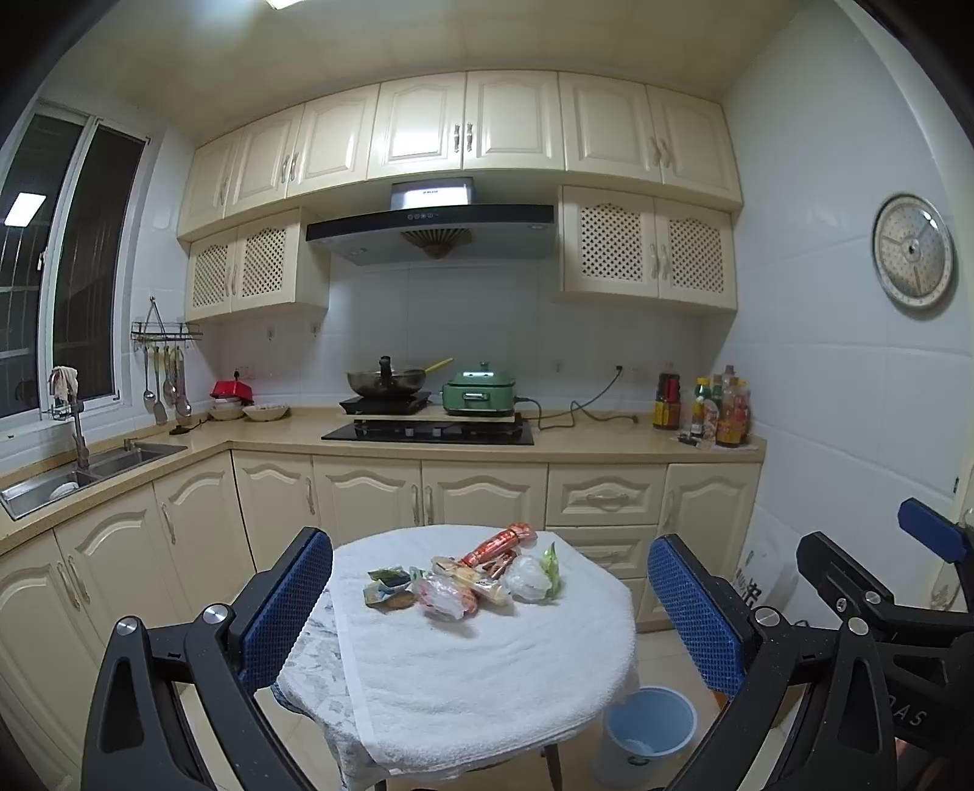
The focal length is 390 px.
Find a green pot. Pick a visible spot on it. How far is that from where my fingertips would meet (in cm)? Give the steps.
Where the fingertips would meet: pixel (488, 529), depth ≈ 13.1 cm
Green pot: pixel (478, 393), depth ≈ 127.0 cm
Forward = object depth − fingertip depth = 127.0 − 13.1 = 113.9 cm
Right of the fingertips ≈ -3.5 cm
Down from the fingertips ≈ -15.0 cm
Total distance = √(forward² + right² + down²) = √(113.9² + (-3.5)² + (-15.0)²) = 114.9 cm
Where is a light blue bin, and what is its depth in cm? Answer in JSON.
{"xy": [647, 729], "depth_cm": 80.8}
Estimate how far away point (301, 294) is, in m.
1.45
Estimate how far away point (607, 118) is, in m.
1.09
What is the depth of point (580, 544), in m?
1.26
